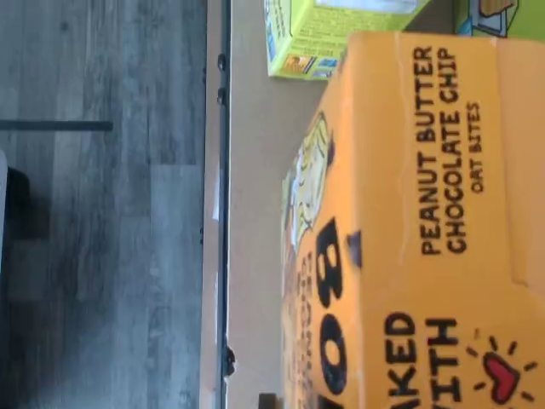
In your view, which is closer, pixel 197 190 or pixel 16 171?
pixel 16 171

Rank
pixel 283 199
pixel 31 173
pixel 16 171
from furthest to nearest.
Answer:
pixel 31 173 > pixel 16 171 > pixel 283 199

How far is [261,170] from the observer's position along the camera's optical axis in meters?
0.263

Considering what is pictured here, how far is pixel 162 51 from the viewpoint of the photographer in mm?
1026

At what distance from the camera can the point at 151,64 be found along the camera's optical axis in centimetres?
101.8

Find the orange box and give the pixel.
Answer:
(400, 230)

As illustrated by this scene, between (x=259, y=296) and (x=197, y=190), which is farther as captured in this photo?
(x=197, y=190)

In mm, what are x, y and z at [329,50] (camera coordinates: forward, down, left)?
(242, -76, -24)

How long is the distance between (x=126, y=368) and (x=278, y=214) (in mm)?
759

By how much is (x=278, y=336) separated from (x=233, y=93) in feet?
0.413

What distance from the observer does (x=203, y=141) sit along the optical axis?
3.303ft

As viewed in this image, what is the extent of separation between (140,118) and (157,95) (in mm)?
57

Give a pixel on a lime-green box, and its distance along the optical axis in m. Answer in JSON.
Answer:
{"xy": [328, 37], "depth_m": 0.229}

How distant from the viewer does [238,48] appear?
0.272 m

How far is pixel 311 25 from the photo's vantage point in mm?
219

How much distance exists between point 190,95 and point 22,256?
430 mm

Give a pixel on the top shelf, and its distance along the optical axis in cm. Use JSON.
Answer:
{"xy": [251, 214], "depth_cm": 25.8}

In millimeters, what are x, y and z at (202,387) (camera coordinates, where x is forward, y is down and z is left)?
(856, 287, 129)

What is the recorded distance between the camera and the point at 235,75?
0.884ft

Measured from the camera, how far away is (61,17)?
1.011m
